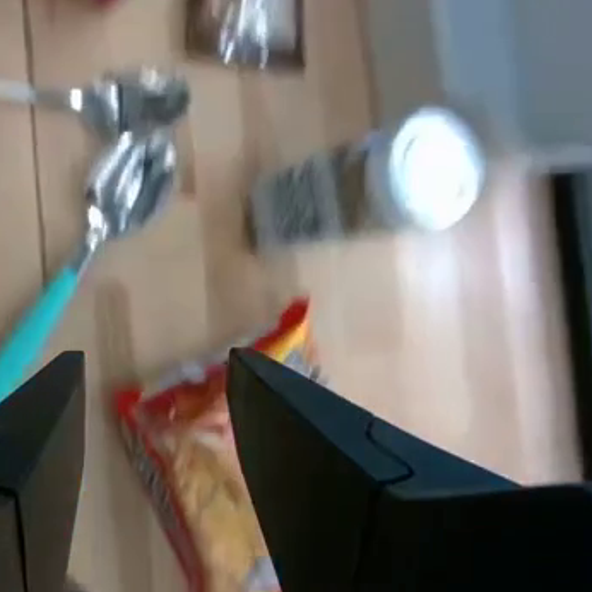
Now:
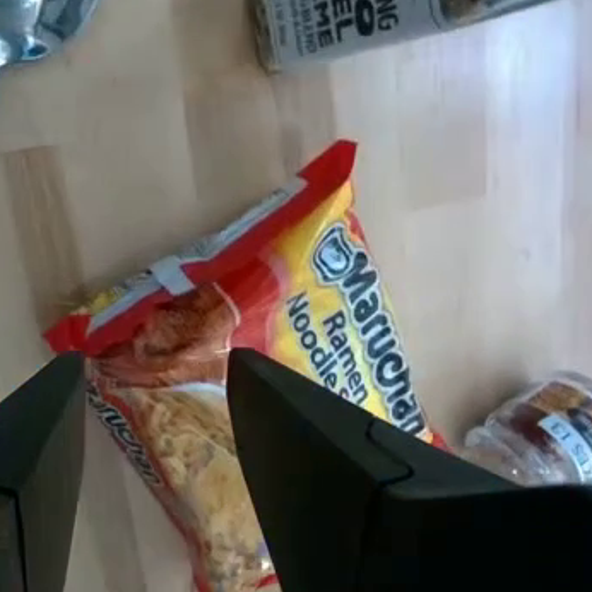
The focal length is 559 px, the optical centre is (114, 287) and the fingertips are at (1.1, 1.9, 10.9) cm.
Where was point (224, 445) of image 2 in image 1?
[225, 490]
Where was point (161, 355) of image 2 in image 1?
[185, 419]
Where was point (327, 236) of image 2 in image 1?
[291, 357]
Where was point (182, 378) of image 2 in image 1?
[197, 436]
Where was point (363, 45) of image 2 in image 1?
[318, 245]
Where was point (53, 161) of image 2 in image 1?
[125, 296]
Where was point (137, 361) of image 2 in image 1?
[169, 422]
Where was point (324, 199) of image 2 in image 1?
[289, 332]
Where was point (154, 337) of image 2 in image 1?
[181, 407]
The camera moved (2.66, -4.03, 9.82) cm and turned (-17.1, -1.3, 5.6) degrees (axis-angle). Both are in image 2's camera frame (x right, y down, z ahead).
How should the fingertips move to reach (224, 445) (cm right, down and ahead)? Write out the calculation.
Same point in image 1: (225, 490)
Lens distortion: small
With the camera's turn undone = (225, 490) rotated by (17.1, 1.3, -5.6) degrees = (242, 304)
Disparity in y = 304 - 445 = -141 px
Pixels from centre = 304 - 287 = 17 px
Depth = (focal length * move down - pixels from centre * move ahead) / disparity = (559 * (-4.03) - 17 * 9.82) / (-141) = (-2252.77 - 166.94) / (-141) = -2419.71 / (-141) = 17.2 cm
Right of the camera = (x - centre x) * depth / focal length = (224 - 114) * 17.2 / 559 = 3.4 cm
Down from the camera = (y - centre y) * depth / focal length = (445 - 287) * 17.2 / 559 = 4.9 cm
Offset = (right, down, depth) - fingertips = (3.4, 4.9, 17.2) - (1.1, 1.9, 10.9) = (2.3, 3.0, 6.3) cm
Between the fingers? no
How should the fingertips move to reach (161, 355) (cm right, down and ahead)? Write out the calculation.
Same point in image 1: (185, 419)
Lens distortion: small
With the camera's turn undone = (185, 419) rotated by (17.1, 1.3, -5.6) degrees = (200, 242)
Disparity in y = 242 - 355 = -113 px
Pixels from centre = 242 - 287 = -45 px
Depth = (focal length * move down - pixels from centre * move ahead) / disparity = (559 * (-4.03) - (-45) * 9.82) / (-113) = (-2252.77 - (-441.9)) / (-113) = -1810.87 / (-113) = 16.0 cm
Right of the camera = (x - centre x) * depth / focal length = (161 - 114) * 16.0 / 559 = 1.3 cm
Down from the camera = (y - centre y) * depth / focal length = (355 - 287) * 16.0 / 559 = 1.9 cm
Offset = (right, down, depth) - fingertips = (1.3, 1.9, 16.0) - (1.1, 1.9, 10.9) = (0.2, 0.0, 5.1) cm
Between the fingers? no
